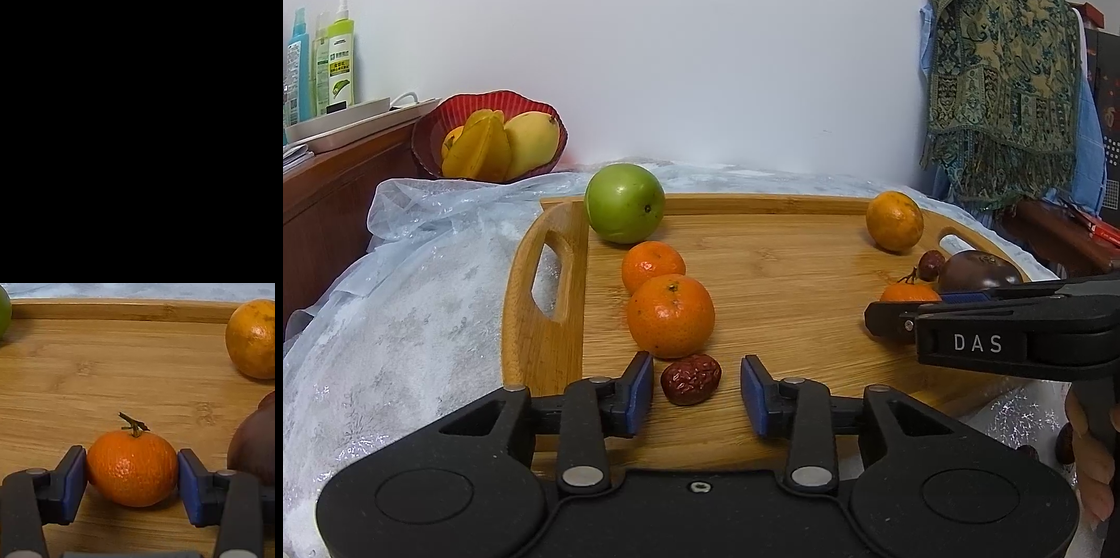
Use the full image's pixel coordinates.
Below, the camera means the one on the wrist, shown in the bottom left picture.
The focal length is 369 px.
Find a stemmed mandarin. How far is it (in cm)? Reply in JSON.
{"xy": [132, 468], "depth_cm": 12.8}
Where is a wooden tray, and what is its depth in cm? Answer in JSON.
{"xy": [87, 367], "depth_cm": 26.2}
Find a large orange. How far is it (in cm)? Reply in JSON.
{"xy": [266, 338], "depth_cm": 21.1}
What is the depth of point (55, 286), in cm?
42.6
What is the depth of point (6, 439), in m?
0.202
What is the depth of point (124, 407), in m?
0.222
